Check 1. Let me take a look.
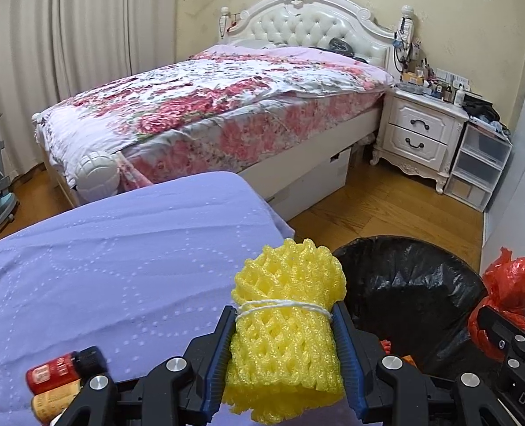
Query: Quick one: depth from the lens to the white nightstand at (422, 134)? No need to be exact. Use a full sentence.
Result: In camera coordinates, the white nightstand at (422, 134) has a depth of 1.4 m.
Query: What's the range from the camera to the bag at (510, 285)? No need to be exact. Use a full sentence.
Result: From the lens, the bag at (510, 285) is about 0.1 m away.
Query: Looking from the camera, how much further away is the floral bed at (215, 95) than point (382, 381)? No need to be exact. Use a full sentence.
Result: Seen from the camera, the floral bed at (215, 95) lies further off than point (382, 381) by about 0.7 m.
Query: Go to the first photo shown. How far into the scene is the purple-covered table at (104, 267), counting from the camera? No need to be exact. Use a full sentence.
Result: The purple-covered table at (104, 267) lies at roughly 0.2 m from the camera.
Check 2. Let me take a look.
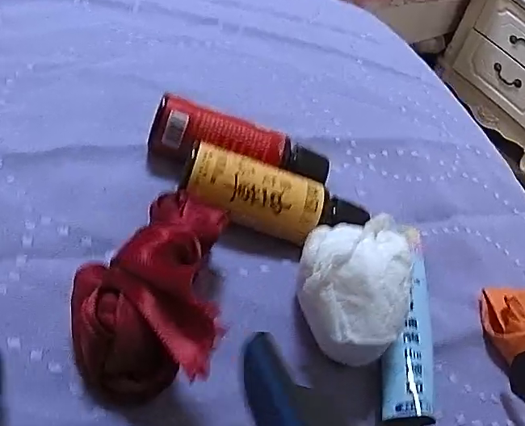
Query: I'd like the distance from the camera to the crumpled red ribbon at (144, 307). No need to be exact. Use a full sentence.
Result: The z-distance from the camera to the crumpled red ribbon at (144, 307) is 0.1 m.
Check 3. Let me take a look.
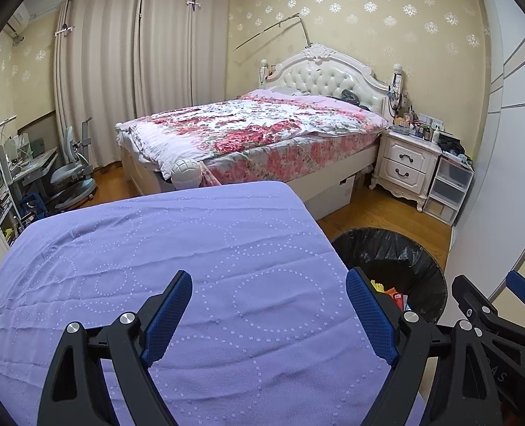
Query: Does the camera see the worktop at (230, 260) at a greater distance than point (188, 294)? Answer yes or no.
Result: Yes
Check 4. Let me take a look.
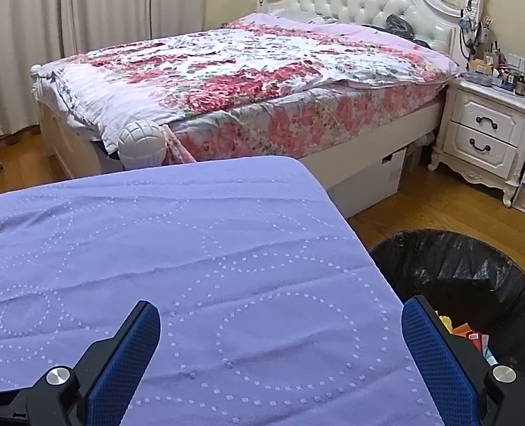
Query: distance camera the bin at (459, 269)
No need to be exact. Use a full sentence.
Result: Relative to the camera, the bin at (459, 269) sits at a depth of 0.4 m.
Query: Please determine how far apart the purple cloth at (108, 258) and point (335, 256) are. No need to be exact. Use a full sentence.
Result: Between the purple cloth at (108, 258) and point (335, 256), the distance is 0.2 m.
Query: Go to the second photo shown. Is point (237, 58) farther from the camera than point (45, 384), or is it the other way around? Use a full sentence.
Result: Given point (237, 58) and point (45, 384), the farther one from the lens is point (237, 58).
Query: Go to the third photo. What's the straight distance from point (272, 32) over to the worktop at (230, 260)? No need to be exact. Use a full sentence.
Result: The segment joining point (272, 32) and the worktop at (230, 260) has a length of 3.2 m.
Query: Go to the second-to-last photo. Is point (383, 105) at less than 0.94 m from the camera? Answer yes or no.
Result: No
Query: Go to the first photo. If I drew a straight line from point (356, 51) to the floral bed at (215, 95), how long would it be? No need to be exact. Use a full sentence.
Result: Between point (356, 51) and the floral bed at (215, 95), the distance is 1.6 m.
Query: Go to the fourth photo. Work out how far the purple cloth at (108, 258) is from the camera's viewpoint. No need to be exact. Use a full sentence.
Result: The estimated depth of the purple cloth at (108, 258) from the camera is 0.3 m.
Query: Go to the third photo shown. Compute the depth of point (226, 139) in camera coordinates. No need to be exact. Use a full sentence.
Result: The z-distance from the camera to point (226, 139) is 0.7 m.
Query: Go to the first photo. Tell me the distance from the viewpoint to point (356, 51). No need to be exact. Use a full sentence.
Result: Seen from the camera, point (356, 51) lies at a depth of 1.7 m.
